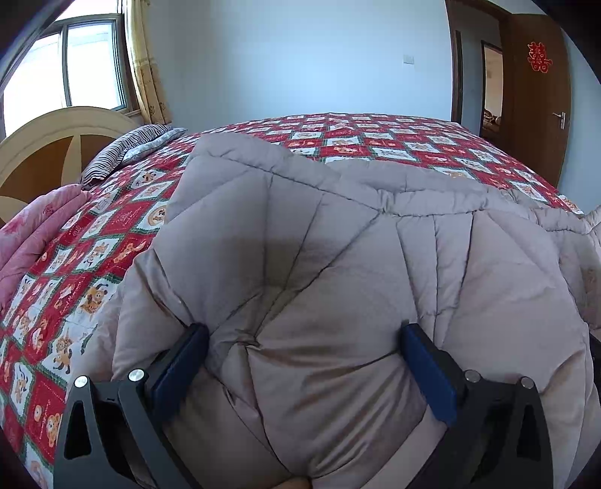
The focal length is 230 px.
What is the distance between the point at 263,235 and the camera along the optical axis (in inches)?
4.28

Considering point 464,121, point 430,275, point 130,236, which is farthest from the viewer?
point 464,121

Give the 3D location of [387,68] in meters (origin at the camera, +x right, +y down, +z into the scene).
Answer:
(0.698, -1.588, 1.340)

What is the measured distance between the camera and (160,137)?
972 millimetres

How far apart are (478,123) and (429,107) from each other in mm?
2352

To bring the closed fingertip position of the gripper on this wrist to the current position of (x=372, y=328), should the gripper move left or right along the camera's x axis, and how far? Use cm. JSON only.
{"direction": "right", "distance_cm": 3.0}

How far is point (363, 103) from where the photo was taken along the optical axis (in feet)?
5.220

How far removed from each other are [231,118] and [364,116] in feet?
4.709

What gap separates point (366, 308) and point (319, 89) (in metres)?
2.049

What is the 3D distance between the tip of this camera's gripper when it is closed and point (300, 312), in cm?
3.3

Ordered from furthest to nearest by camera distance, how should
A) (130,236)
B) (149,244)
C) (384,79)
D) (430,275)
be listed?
1. (384,79)
2. (130,236)
3. (149,244)
4. (430,275)

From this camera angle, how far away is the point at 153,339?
0.260 ft

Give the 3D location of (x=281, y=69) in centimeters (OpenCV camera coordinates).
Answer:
(-17.6, -157.8, 144.2)

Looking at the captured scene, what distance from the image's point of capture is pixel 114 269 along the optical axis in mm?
228

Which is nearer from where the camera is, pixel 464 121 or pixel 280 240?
pixel 280 240

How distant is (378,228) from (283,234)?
0.049 metres

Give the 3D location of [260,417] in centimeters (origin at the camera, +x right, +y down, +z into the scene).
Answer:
(-1.7, 6.3, 7.7)

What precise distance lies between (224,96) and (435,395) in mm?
2288

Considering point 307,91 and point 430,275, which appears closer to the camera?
point 430,275

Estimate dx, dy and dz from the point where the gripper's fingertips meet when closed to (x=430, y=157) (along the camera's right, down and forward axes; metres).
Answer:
(0.261, -0.244, 0.260)

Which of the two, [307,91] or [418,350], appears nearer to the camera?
[418,350]

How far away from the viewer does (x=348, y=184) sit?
12.0 cm

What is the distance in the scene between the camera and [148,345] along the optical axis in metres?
0.076

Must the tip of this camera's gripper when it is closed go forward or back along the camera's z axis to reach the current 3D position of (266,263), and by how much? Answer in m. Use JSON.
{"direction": "back", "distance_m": 0.022}

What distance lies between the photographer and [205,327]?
3.77 inches

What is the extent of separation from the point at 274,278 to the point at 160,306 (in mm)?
56

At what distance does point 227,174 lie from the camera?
109mm
